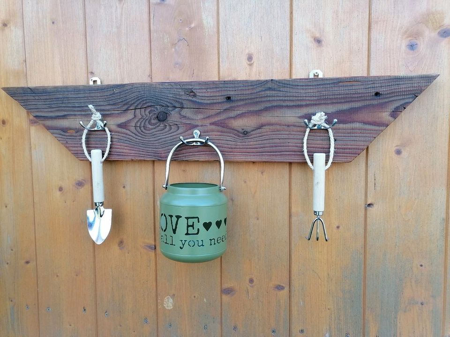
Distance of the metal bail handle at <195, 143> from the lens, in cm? Roughly 69.1 centimeters
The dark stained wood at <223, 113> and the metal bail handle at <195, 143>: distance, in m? Roughly 0.072 meters
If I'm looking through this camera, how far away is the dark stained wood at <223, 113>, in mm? Roughly 687 millimeters
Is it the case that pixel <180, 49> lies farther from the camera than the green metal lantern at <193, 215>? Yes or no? Yes
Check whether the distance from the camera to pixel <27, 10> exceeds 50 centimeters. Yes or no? Yes
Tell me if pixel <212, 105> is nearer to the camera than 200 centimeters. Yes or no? Yes
